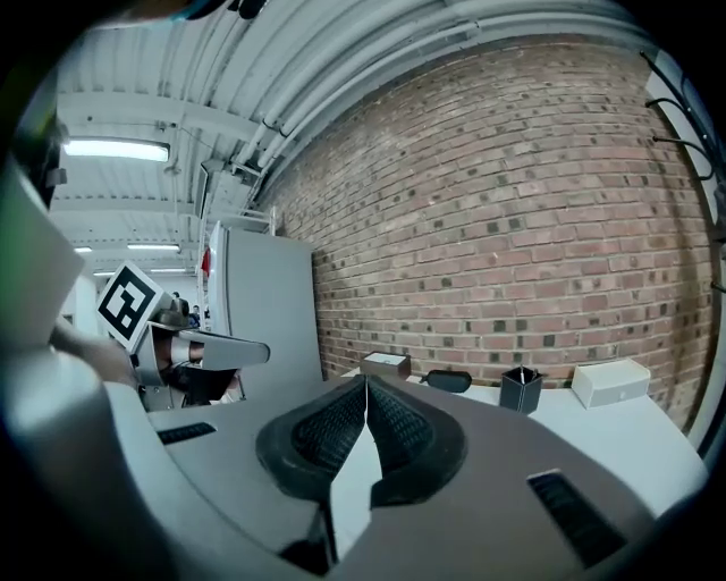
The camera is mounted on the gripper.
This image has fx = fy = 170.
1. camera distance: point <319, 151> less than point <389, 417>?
No.
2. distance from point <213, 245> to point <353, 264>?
727 millimetres.
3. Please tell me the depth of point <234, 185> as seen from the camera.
1490 millimetres.
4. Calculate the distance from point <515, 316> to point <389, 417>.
637 millimetres.
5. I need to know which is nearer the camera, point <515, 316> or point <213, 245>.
Point <515, 316>.
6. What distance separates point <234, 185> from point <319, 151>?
1221 millimetres.
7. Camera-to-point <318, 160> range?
1106 millimetres.
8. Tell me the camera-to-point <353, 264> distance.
913 millimetres.
